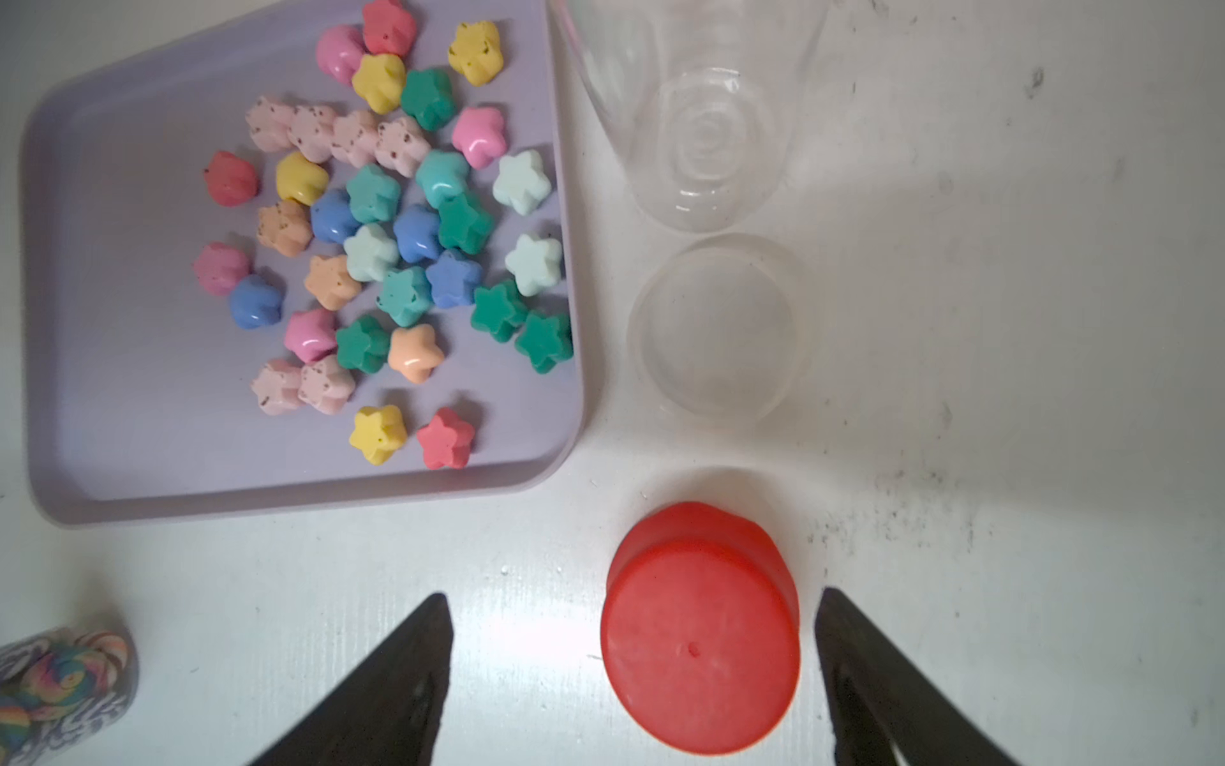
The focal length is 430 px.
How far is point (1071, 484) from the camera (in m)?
0.147
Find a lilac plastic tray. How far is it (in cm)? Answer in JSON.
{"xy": [150, 440], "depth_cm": 21.8}
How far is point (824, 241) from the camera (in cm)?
16.6
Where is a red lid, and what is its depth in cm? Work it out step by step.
Location: (699, 626)
Opposite edges: (601, 628), (797, 628)
Size in pixels = 797 - 601 = 196 px
Actual size ~ 6.5 cm
Depth = focal length * actual size / size in pixels = 430 * 6.5 / 196 = 14.3 cm
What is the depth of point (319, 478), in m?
0.199
